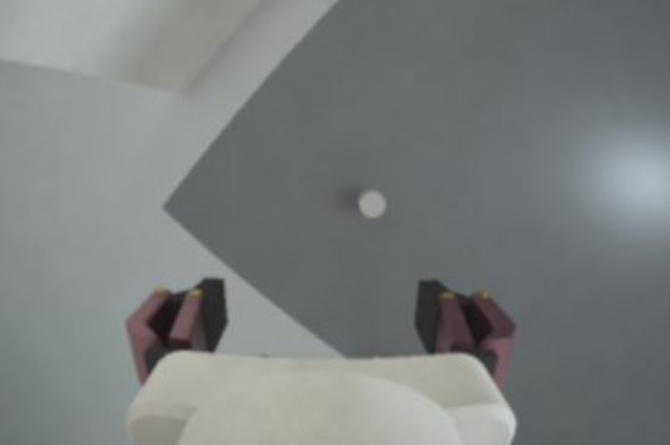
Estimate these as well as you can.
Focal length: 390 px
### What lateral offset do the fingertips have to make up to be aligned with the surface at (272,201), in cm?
It's 5.8 cm to the left.

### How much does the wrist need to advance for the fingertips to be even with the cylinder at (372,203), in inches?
10.3 in in the pointing direction.

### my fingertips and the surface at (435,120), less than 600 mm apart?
yep

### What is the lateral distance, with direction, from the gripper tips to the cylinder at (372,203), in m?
My estimate is 0.055 m to the right.

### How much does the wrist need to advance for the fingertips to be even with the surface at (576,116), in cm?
That'd be 28.1 cm.

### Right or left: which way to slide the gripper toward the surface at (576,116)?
Confirmed: right.

